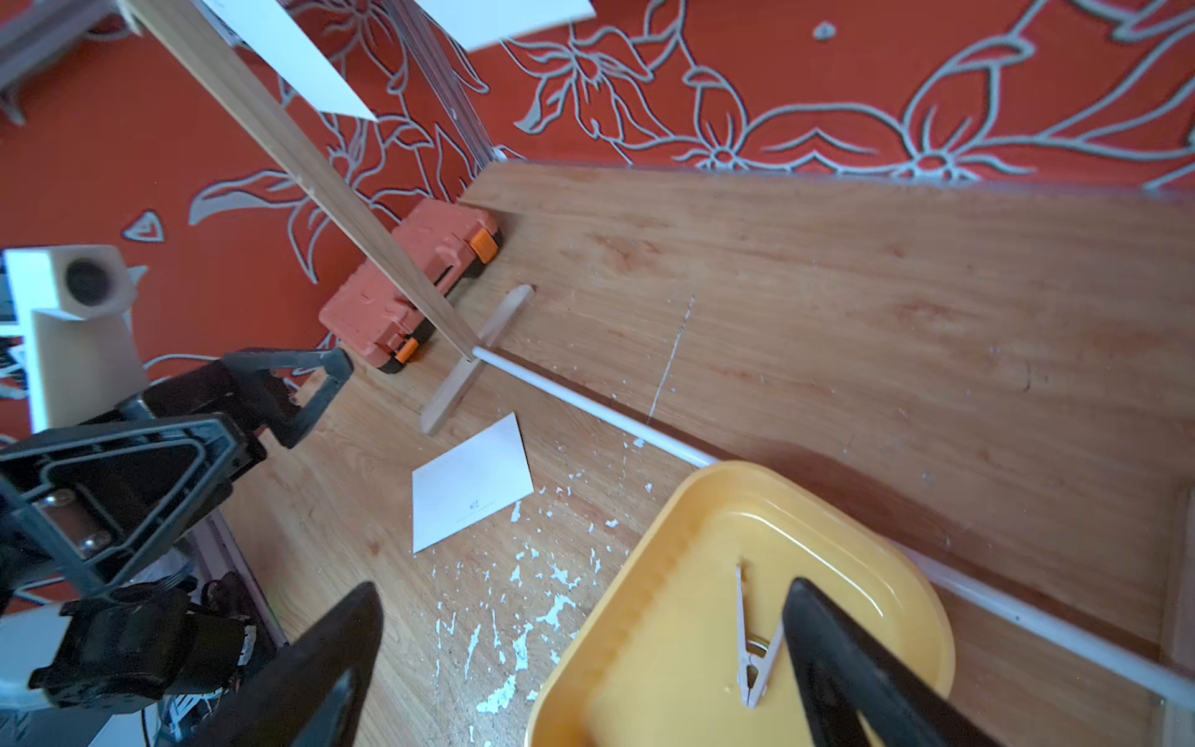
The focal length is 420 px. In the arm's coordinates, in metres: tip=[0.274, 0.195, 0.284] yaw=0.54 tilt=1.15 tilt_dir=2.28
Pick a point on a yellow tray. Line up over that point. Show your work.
Yellow tray: at (679, 569)
Where the gripper would land: (720, 674)
Offset right in the image ≈ -0.019 m
Offset up in the image ≈ 0.064 m
Image right, in the arm's axes = (cos(yaw), sin(yaw)) = (cos(0.54), sin(0.54)) = (0.858, 0.514)
Image up, in the arm's axes = (-sin(yaw), cos(yaw)) = (-0.514, 0.858)
Move = offset right × image right + offset up × image up = -0.019 × (0.858, 0.514) + 0.064 × (-0.514, 0.858) = (-0.049, 0.045) m
Target = tip + move = (0.274, 0.195) + (-0.049, 0.045) = (0.225, 0.240) m
Distance to move = √((-0.049)² + 0.045²) = 0.067 m
Lined up before the move (within 0.02 m)? 0.067 ≥ 0.02, so no
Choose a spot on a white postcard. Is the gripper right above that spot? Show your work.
White postcard: at (473, 491)
Where the gripper would land: (720, 674)
Offset right in the image ≈ -0.231 m
Offset up in the image ≈ 0.155 m
Image right, in the arm's axes = (cos(yaw), sin(yaw)) = (cos(0.54), sin(0.54)) = (0.858, 0.514)
Image up, in the arm's axes = (-sin(yaw), cos(yaw)) = (-0.514, 0.858)
Move = offset right × image right + offset up × image up = -0.231 × (0.858, 0.514) + 0.155 × (-0.514, 0.858) = (-0.278, 0.014) m
Target = tip + move = (0.274, 0.195) + (-0.278, 0.014) = (-0.004, 0.209) m
Distance to move = √((-0.278)² + 0.014²) = 0.278 m
Lined up (within 0.02 m)? 0.278 ≥ 0.02, so no
